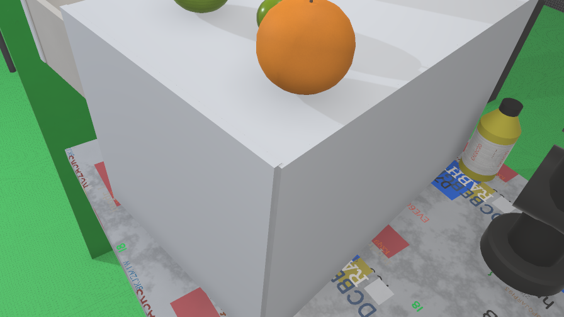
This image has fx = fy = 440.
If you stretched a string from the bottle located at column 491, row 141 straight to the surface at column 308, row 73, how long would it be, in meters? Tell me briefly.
About 0.463 meters, straight-line.
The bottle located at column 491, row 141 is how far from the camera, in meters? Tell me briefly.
0.670 meters or so.
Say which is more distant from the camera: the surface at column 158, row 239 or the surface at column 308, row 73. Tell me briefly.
Farther: the surface at column 158, row 239
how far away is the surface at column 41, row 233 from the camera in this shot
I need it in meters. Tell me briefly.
Looks like 1.455 meters.
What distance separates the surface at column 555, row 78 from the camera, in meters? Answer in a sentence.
It's roughly 2.434 meters from the lens.
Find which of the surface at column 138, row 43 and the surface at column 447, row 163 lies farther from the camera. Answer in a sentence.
That's the surface at column 447, row 163.
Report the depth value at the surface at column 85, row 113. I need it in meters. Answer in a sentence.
That's 1.066 meters.
